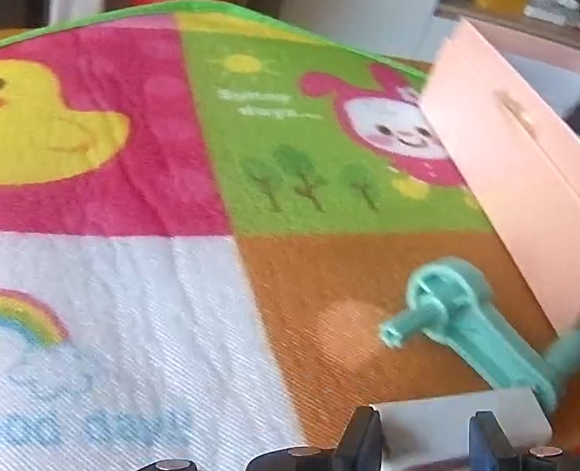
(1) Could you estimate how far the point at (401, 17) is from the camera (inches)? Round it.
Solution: 64
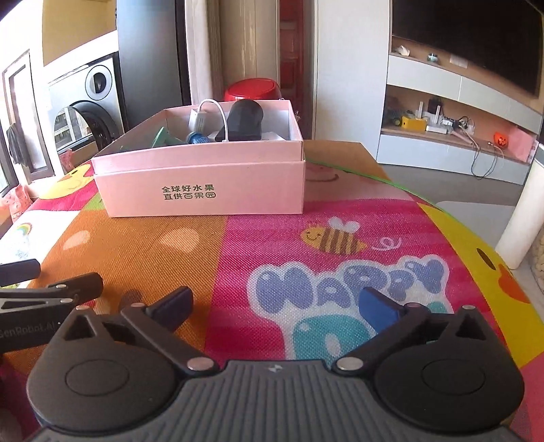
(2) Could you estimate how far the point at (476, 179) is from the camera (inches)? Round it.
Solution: 59
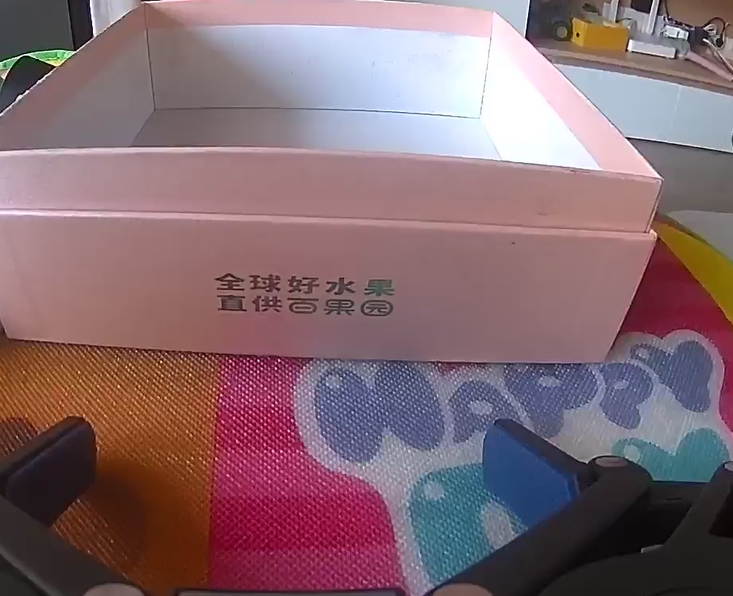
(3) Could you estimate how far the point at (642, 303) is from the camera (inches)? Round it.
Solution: 8
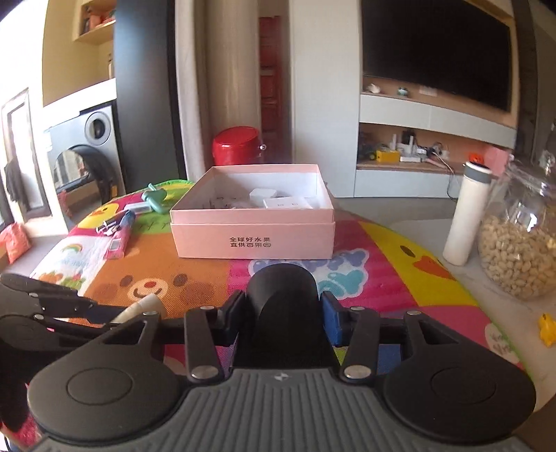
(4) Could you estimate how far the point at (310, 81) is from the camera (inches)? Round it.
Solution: 55
